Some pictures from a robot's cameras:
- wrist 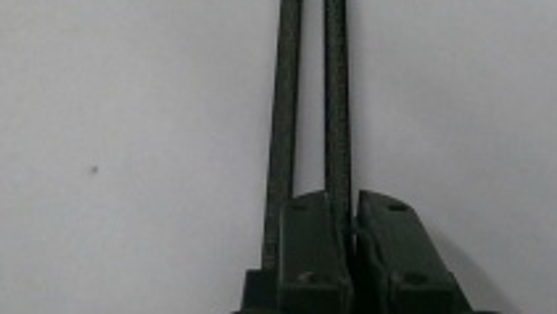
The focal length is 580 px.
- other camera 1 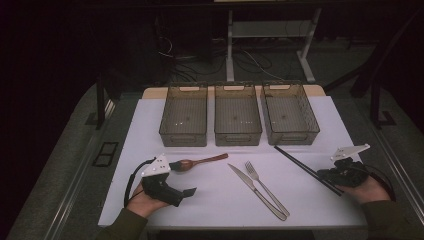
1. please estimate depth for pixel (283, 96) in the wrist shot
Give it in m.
0.121 m.
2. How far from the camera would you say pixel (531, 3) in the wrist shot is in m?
0.130 m.
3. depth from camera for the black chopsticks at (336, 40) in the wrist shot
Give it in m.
0.126 m.
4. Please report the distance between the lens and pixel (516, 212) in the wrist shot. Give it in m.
0.113 m.
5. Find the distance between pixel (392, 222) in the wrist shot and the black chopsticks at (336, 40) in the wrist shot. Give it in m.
0.053 m.
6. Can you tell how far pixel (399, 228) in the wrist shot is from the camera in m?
0.085 m.
